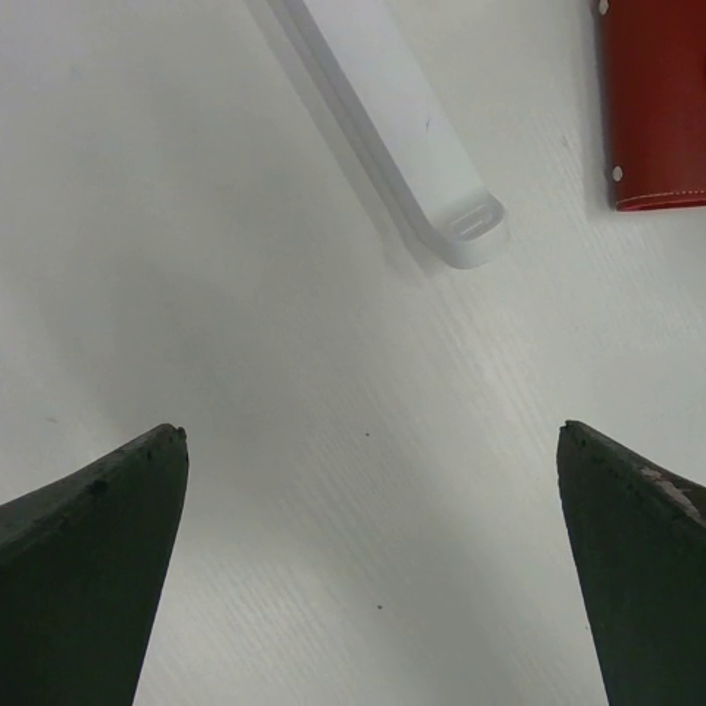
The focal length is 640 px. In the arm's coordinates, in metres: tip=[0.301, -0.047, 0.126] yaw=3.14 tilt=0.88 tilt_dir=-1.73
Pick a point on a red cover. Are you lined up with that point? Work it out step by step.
Red cover: pixel (686, 47)
Where the gripper would land if it went straight down: (320, 393)
Gap right in the image ≈ 0.152 m
Gap up in the image ≈ 0.143 m
Image right, in the arm's axes = (cos(yaw), sin(yaw)) = (cos(3.14), sin(3.14)) = (-1.000, 0.002)
Image up, in the arm's axes = (-sin(yaw), cos(yaw)) = (-0.002, -1.000)
Move = gap right · image right + gap up · image up = 0.152 · (-1.000, 0.002) + 0.143 · (-0.002, -1.000) = (-0.152, -0.143) m
Goal = tip + move = (0.301, -0.047) + (-0.152, -0.143) = (0.149, -0.190) m
Length of the move = √((-0.152)² + (-0.143)²) = 0.209 m
Lined up (within 0.02 m)? 0.209 ≥ 0.02, so no
